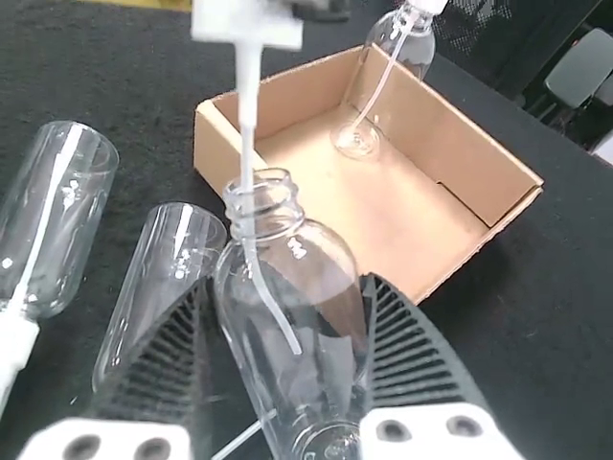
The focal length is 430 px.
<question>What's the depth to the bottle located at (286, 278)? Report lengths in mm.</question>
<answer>approx. 109 millimeters</answer>
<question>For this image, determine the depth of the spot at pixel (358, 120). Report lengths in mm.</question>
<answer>approx. 317 millimeters</answer>
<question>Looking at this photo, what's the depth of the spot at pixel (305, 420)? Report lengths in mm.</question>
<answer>approx. 113 millimeters</answer>
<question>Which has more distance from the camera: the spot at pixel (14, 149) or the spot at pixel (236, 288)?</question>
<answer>the spot at pixel (14, 149)</answer>
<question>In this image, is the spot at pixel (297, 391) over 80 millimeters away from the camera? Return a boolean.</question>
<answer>true</answer>
